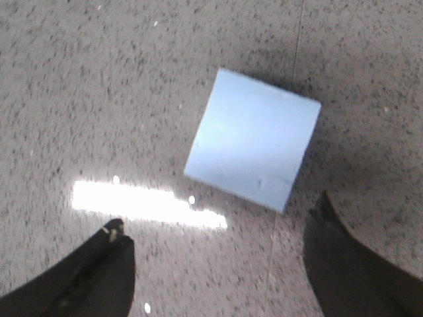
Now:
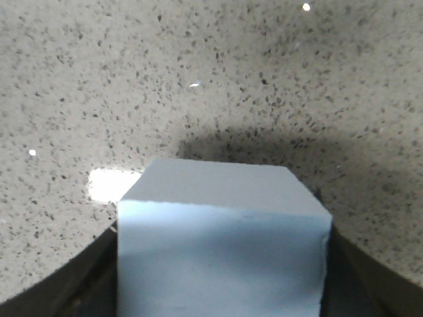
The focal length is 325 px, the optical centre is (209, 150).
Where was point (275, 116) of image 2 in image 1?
[139, 71]
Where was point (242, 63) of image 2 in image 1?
[119, 35]
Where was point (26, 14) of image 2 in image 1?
out of view
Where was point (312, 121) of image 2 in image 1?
[163, 75]
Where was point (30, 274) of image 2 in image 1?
out of view
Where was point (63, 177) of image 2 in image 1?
out of view
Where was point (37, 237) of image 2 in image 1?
out of view
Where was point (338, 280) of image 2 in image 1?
on the gripper
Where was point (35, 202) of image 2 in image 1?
out of view
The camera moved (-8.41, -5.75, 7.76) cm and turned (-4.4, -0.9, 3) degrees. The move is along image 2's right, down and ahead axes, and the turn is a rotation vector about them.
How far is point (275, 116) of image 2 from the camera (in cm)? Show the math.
In image 1: (139, 71)
Lens distortion: small
Corrected for the turn = (139, 71) rotated by (4.4, 0.9, -3) degrees = (138, 48)
Disparity in x = 138 - 275 = -137 px
Pixels from centre = 138 - 209 = -71 px
Depth = (focal length * move right - pixels from centre * move ahead) / disparity = (325 * (-8.41) - (-71) * 7.76) / (-137) = (-2733.25 - (-550.96)) / (-137) = -2182.29 / (-137) = 15.9 cm
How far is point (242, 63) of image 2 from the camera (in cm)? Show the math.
In image 1: (119, 35)
Lens distortion: small
Corrected for the turn = (119, 35) rotated by (4.4, 0.9, -3) degrees = (115, 12)
Disparity in x = 115 - 242 = -127 px
Pixels from centre = 115 - 209 = -94 px
Depth = (focal length * move right - pixels from centre * move ahead) / disparity = (325 * (-8.41) - (-94) * 7.76) / (-127) = (-2733.25 - (-729.44)) / (-127) = -2003.81 / (-127) = 15.8 cm
